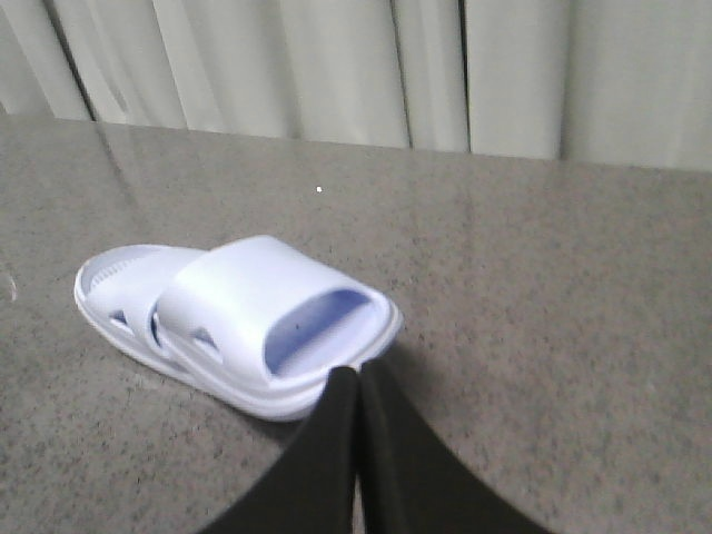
Need to know the nearer one: the spot at pixel 89,268 or the spot at pixel 264,207.
[A] the spot at pixel 89,268
[B] the spot at pixel 264,207
A
Determine whether the spot at pixel 11,68 is positioned farther from the camera than the spot at pixel 371,156.
[A] No
[B] Yes
B
the depth at the spot at pixel 526,263?
[A] 423 millimetres
[B] 224 millimetres
A
From this vantage point, how far off is the spot at pixel 601,495?
[A] 528 millimetres
[B] 261 millimetres
B
distance camera the spot at pixel 39,41
[A] 1936 millimetres
[B] 416 millimetres
[C] 897 millimetres
[D] 193 millimetres
C
I want to know how far the spot at pixel 526,263 is from the spot at pixel 39,41.
[A] 461 millimetres
[B] 126 millimetres
[C] 882 millimetres
[D] 241 millimetres
C
